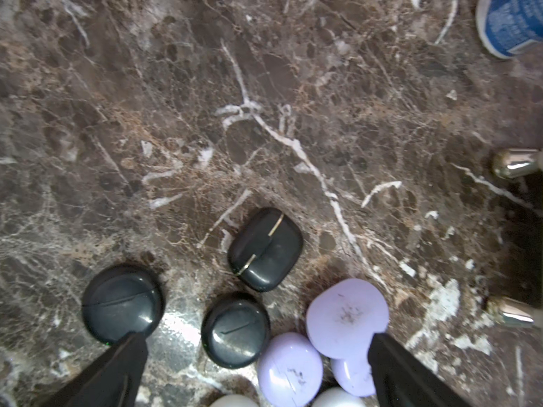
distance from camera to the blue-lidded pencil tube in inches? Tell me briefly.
Roughly 7.5 in.

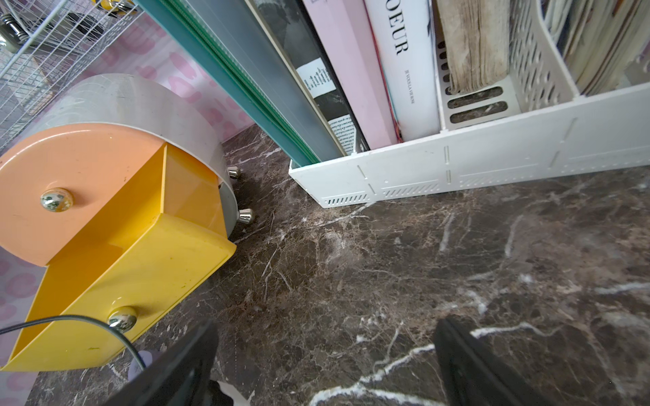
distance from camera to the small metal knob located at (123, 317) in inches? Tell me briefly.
Roughly 8.4 in.

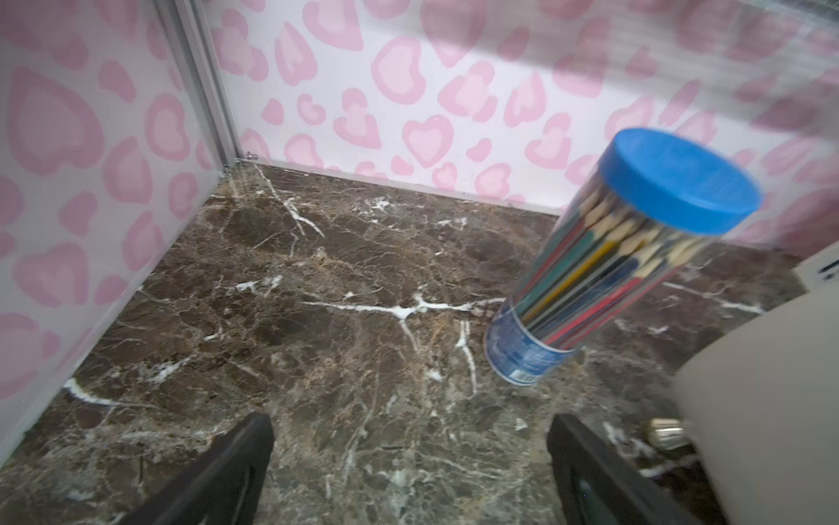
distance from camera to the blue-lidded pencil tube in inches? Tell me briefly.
Roughly 5.3 in.

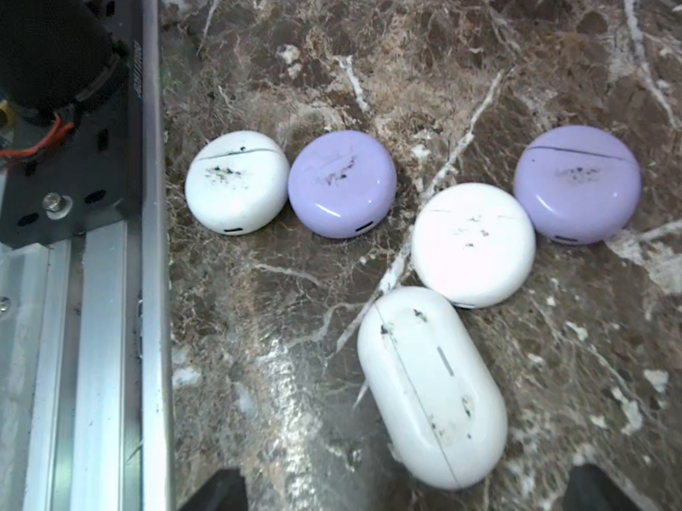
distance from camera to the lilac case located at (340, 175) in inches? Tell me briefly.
Roughly 7.2 in.

